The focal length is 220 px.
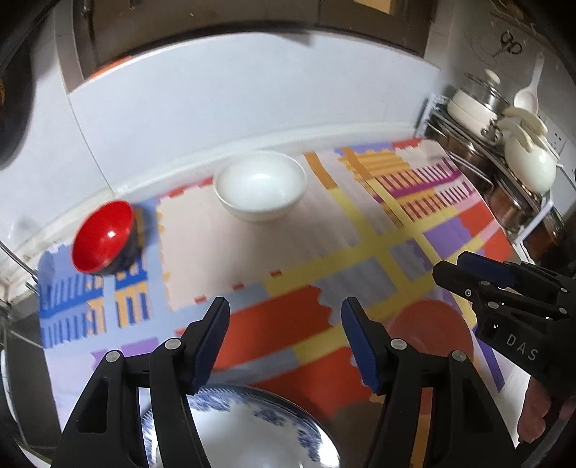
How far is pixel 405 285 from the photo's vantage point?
0.838 feet

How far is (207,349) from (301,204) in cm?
27.1

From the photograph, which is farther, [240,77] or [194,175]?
[194,175]

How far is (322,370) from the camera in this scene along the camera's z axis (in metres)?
0.200

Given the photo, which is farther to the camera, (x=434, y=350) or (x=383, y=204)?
(x=383, y=204)

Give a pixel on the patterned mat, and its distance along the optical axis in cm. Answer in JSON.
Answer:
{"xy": [288, 259], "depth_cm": 27.3}

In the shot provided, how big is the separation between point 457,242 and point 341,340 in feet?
0.894

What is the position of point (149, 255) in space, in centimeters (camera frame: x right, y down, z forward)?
(-18.9, 1.4, 26.7)

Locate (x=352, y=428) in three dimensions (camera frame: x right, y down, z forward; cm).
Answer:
(6.9, 18.9, 16.1)

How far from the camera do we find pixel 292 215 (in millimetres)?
311

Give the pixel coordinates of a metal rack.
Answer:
(494,157)

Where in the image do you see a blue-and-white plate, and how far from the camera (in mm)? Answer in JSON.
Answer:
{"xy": [248, 428], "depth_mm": 152}

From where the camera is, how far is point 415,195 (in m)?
0.354

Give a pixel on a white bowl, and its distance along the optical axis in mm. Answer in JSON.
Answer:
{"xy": [260, 184], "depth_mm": 335}

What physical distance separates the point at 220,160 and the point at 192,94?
0.119 m

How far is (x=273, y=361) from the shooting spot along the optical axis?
204mm

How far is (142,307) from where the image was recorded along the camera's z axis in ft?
0.739

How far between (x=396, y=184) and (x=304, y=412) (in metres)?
0.386

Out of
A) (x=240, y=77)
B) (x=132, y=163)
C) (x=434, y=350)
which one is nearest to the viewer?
(x=434, y=350)

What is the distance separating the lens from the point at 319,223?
12.02 inches

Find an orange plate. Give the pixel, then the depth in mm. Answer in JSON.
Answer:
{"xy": [428, 331], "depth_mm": 180}

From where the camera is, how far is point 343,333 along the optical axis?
22.2cm
